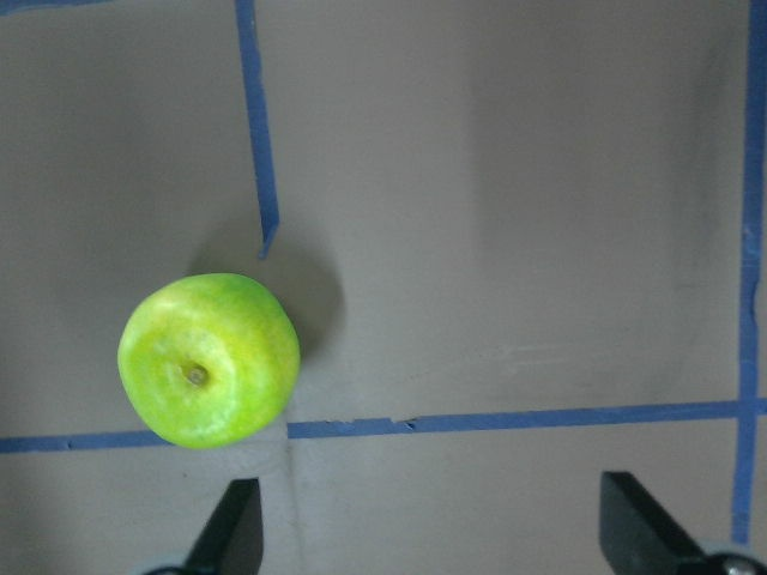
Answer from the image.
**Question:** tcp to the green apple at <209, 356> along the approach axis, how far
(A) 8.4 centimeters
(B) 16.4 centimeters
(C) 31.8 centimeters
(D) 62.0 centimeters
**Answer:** A

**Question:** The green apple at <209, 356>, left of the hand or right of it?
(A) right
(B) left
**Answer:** B

